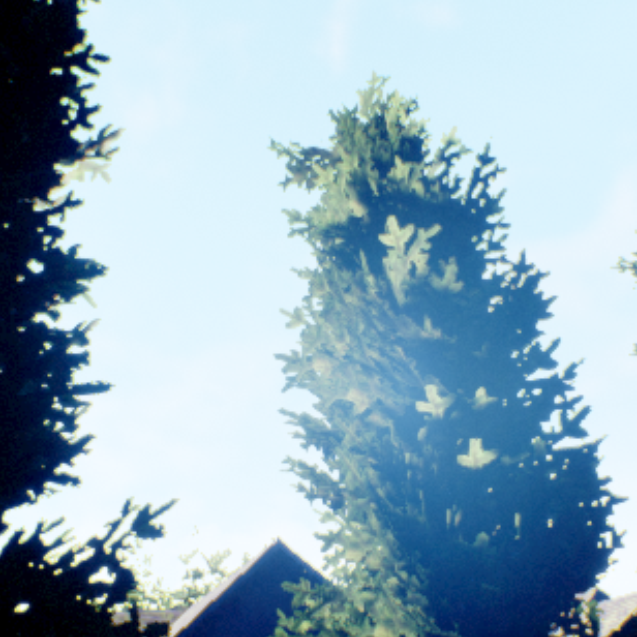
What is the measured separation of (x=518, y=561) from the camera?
7355mm

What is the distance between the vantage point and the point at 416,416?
8566 millimetres

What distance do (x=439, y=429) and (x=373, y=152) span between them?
501cm

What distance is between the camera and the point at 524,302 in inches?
341

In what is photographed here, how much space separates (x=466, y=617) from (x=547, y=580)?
44.3 inches

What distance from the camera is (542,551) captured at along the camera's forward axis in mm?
6821

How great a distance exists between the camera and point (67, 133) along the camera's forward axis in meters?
6.16

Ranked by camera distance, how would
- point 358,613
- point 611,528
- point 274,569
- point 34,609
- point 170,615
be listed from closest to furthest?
point 34,609 < point 611,528 < point 358,613 < point 274,569 < point 170,615

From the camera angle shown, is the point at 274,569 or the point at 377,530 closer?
the point at 377,530

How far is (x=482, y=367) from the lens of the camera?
25.6 ft

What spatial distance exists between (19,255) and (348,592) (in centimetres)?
491

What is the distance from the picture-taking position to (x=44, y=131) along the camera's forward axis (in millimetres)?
6201

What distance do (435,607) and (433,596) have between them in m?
0.13

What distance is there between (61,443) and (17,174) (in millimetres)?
2022

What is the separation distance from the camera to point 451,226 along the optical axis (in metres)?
9.23

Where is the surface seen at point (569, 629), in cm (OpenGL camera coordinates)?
(322, -399, -802)

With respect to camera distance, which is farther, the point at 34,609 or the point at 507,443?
the point at 507,443

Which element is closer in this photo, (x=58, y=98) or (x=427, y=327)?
(x=58, y=98)

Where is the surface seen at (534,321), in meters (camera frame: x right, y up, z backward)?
(2.86, -0.07, -8.72)

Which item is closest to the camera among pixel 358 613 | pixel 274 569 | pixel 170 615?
pixel 358 613

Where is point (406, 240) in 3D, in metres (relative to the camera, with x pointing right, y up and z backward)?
(1.12, 0.94, -8.49)

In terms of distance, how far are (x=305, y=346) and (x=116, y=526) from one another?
5.55 metres

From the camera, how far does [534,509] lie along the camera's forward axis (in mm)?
6678
